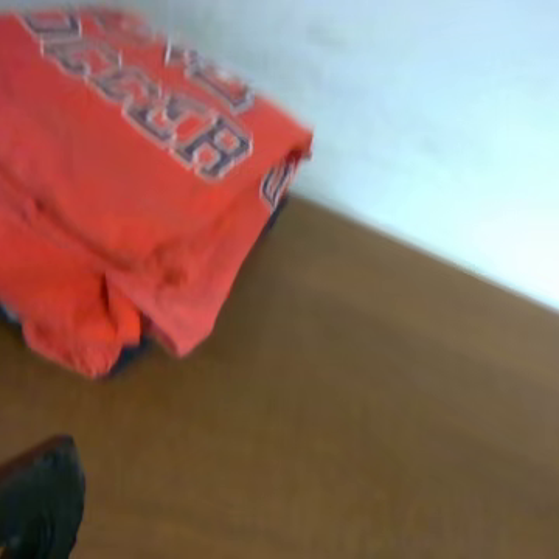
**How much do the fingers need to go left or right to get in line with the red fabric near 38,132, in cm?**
Left 16.5 centimeters.

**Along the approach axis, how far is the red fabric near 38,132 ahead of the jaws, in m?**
0.220 meters.

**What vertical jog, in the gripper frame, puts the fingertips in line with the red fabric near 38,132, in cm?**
Up 2.3 centimeters.

